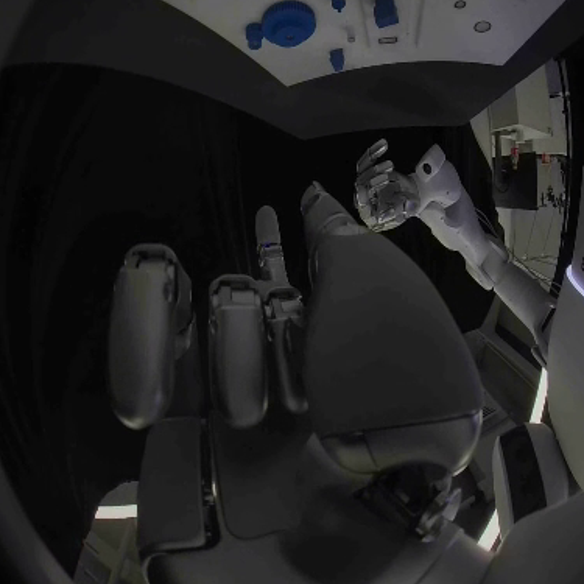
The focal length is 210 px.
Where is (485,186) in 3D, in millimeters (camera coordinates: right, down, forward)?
(1308, -545, 942)

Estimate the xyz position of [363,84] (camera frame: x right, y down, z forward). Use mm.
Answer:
(134, -323, 306)

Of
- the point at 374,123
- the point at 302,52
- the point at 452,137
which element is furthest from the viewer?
the point at 452,137

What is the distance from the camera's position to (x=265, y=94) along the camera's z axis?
1.116 feet

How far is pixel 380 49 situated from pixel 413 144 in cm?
92.3

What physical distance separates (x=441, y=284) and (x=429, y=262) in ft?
0.549

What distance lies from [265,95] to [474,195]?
131.3 centimetres

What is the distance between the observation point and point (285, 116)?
47.5cm

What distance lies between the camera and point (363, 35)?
0.169m

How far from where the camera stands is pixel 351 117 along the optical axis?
1.620ft

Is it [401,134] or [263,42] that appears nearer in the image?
[263,42]

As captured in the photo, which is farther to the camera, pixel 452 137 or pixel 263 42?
pixel 452 137

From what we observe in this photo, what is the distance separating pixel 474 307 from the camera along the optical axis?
1133 mm

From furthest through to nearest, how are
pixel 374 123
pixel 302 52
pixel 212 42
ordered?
1. pixel 374 123
2. pixel 302 52
3. pixel 212 42

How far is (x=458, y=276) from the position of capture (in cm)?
105.5

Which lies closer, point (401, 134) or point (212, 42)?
point (212, 42)

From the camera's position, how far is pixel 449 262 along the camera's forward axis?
102.5 cm

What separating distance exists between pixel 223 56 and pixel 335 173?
77.1 centimetres

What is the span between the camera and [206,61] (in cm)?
20.7

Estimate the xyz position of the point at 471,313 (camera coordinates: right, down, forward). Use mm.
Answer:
(1276, 168, 1151)

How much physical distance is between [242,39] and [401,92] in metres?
0.341

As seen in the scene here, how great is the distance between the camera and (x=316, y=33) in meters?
0.174

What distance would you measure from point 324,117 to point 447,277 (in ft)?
3.612
